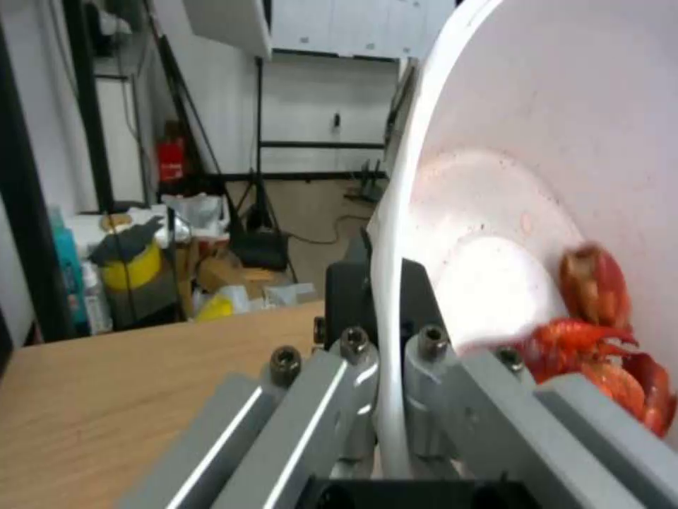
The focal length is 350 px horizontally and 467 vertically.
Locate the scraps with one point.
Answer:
[601, 332]

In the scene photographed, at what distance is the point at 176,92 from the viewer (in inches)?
86.66

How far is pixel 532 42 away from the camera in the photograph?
172mm

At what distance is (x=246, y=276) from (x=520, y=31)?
1.851 meters

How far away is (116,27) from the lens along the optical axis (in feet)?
5.288

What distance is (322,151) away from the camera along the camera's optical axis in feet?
9.480

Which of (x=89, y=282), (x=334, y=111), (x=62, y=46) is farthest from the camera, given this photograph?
(x=334, y=111)

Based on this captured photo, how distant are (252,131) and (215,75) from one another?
402mm

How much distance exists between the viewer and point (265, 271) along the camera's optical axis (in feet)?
6.561

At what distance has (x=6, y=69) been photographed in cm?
48.3

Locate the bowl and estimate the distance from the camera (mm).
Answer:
(537, 184), 220 mm

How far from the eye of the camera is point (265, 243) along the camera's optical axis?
2028 mm

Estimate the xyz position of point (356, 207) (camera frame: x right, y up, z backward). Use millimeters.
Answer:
(146, 298, -2848)

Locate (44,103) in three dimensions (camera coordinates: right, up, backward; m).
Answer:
(-0.697, 0.269, -0.799)

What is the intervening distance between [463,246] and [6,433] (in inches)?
21.22

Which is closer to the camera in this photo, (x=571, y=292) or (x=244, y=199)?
(x=571, y=292)

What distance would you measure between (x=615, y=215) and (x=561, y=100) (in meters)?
0.066

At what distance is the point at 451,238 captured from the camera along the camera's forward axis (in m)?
0.206

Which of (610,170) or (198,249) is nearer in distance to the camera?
(610,170)
